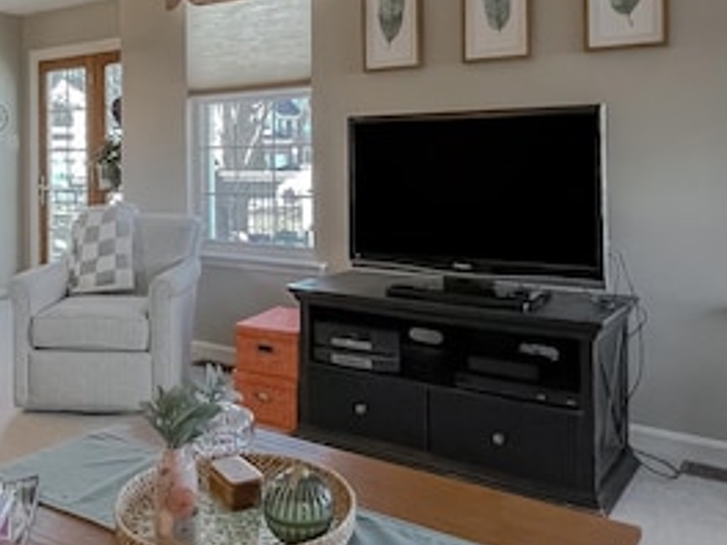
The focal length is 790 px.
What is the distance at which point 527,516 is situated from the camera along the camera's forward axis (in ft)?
5.68

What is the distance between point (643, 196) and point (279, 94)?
184 centimetres

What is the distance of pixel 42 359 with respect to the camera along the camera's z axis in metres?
3.36

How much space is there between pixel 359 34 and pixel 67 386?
2.06 m

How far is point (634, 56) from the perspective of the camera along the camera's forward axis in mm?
3052

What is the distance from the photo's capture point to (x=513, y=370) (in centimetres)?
285

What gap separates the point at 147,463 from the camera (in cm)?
186

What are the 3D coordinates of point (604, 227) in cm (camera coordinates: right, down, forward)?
(80, -18, 284)

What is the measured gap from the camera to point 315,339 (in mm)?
3192

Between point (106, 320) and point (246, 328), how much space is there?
60 cm

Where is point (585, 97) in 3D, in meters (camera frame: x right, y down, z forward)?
(0.85, -0.70, 3.17)

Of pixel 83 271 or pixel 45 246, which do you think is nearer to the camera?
pixel 83 271

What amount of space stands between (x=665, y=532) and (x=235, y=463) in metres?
1.56

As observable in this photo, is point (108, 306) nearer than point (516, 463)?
No

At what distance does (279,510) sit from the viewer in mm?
1530

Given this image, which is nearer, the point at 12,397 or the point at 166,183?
the point at 12,397

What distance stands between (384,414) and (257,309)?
1328 millimetres

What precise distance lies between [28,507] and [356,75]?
258cm

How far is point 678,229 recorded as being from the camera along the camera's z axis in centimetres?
309

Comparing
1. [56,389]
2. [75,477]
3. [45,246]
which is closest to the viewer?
[75,477]

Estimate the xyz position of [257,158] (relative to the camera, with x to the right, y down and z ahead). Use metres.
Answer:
(-0.58, -0.63, 4.20)

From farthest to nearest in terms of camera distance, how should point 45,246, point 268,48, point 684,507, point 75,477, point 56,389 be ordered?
1. point 45,246
2. point 268,48
3. point 56,389
4. point 684,507
5. point 75,477

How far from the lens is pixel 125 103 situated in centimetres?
458
